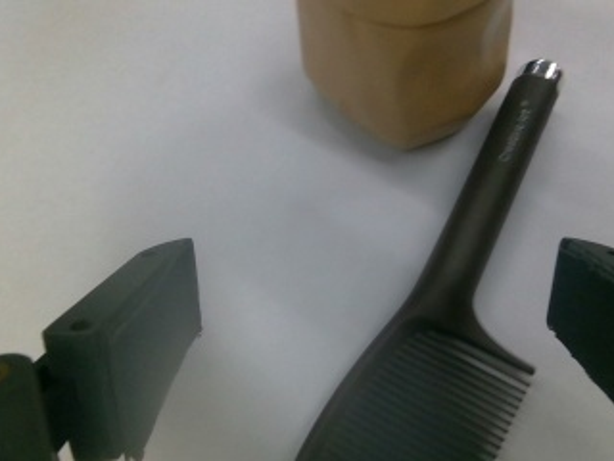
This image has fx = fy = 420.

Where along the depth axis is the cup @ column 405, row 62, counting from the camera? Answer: It's about 13.2 cm away.
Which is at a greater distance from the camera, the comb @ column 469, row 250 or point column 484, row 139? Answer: Point column 484, row 139 is further away.
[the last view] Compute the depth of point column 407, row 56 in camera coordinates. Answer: It's 13.0 cm away.
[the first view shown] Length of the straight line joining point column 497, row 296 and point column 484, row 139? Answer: ~6.8 cm
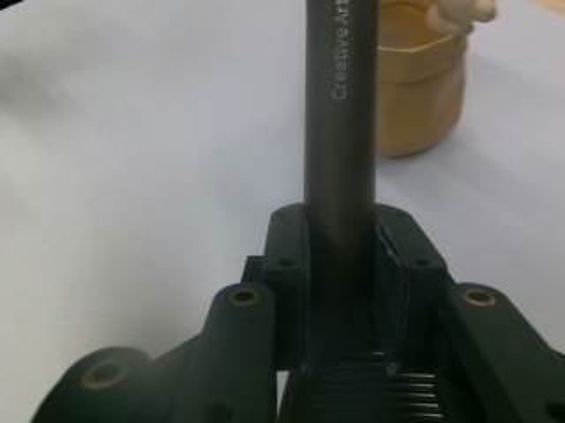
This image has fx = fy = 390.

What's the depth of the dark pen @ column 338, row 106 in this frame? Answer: 7.5 cm, roughly.
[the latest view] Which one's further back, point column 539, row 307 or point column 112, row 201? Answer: Looks like point column 112, row 201.
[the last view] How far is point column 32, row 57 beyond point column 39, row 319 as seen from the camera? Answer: Roughly 14.9 cm farther from the camera.
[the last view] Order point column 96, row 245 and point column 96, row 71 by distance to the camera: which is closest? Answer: Going with point column 96, row 245.
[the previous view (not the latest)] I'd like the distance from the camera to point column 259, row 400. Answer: Depth: 14.1 cm.
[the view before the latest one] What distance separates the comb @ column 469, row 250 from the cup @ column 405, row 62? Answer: ~6.6 cm
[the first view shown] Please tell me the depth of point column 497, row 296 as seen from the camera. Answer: Maybe 14.2 cm.
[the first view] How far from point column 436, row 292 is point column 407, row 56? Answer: Around 7.7 cm.
